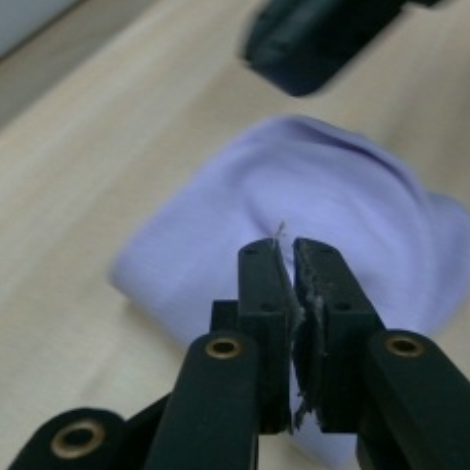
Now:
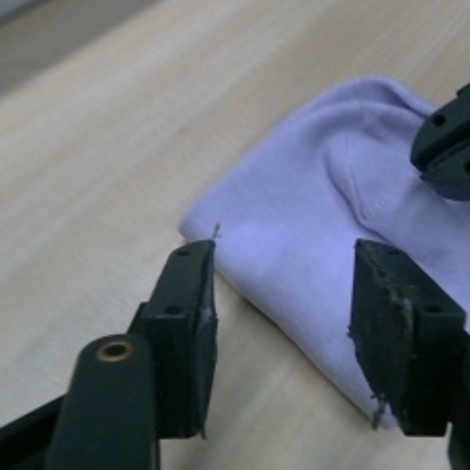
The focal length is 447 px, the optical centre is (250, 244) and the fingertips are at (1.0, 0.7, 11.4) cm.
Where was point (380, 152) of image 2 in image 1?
[299, 186]
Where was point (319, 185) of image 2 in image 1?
[241, 224]
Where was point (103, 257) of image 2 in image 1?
[35, 334]
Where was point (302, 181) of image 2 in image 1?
[226, 221]
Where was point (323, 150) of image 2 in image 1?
[243, 189]
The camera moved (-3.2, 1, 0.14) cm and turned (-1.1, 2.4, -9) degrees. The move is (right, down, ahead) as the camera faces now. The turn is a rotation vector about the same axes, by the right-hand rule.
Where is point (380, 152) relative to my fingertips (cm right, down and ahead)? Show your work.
Same point in image 1: (299, 186)
Lens distortion: small
With the camera's turn undone = (299, 186) rotated by (1.1, -2.4, 9) degrees = (289, 184)
Disparity in x = 289 - 380 = -91 px
Pixels from centre = 289 - 250 = 39 px
Depth = (focal length × move right - pixels from centre × move ahead) / disparity = (447 × (-3.2) - 39 × 0.14) / (-91) = (-1430.4 - 5.46) / (-91) = -1435.86 / (-91) = 15.8 cm
Right of the camera = (x - centre x) × depth / focal length = (380 - 250) × 15.8 / 447 = 4.6 cm
Down from the camera = (y - centre y) × depth / focal length = (152 - 244) × 15.8 / 447 = -3.3 cm
Offset = (right, down, depth) - fingertips = (4.6, -3.3, 15.8) - (1.0, 0.7, 11.4) = (3.6, -4.0, 4.4) cm
Would the fingertips close on that exact spot? no
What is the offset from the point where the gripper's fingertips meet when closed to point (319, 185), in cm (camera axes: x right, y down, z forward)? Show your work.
Same point in image 1: (241, 224)
Lens distortion: small
With the camera's turn undone = (241, 224) rotated by (1.1, -2.4, 9) degrees = (226, 213)
Disparity in x = 226 - 319 = -93 px
Pixels from centre = 226 - 250 = -24 px
Depth = (focal length × move right - pixels from centre × move ahead) / disparity = (447 × (-3.2) - (-24) × 0.14) / (-93) = (-1430.4 - (-3.36)) / (-93) = -1427.04 / (-93) = 15.3 cm
Right of the camera = (x - centre x) × depth / focal length = (319 - 250) × 15.3 / 447 = 2.4 cm
Down from the camera = (y - centre y) × depth / focal length = (185 - 244) × 15.3 / 447 = -2.0 cm
Offset = (right, down, depth) - fingertips = (2.4, -2.0, 15.3) - (1.0, 0.7, 11.4) = (1.4, -2.7, 3.9) cm
Would the fingertips close on that exact spot? no
